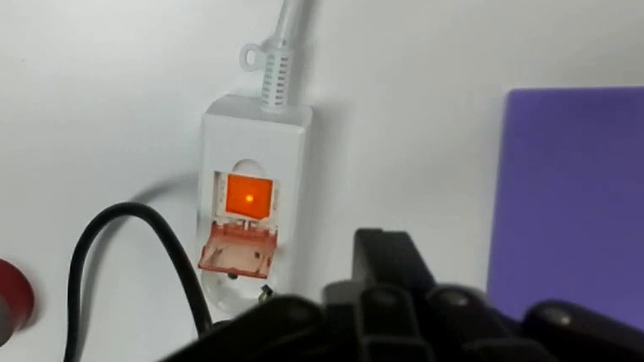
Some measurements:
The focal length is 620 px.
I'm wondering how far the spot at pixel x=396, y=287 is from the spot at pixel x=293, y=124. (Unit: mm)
154 mm.
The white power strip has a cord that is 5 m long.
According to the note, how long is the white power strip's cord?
5 m long
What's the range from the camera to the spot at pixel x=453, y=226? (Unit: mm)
331 mm.
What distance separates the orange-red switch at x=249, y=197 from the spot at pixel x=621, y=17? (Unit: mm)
186 mm.
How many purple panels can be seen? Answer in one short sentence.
There is one purple panel in view.
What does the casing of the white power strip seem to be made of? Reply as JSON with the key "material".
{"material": "plastic"}
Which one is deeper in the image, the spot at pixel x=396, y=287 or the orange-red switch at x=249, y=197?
The orange-red switch at x=249, y=197.
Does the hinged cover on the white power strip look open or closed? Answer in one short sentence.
The hinged cover looks open.
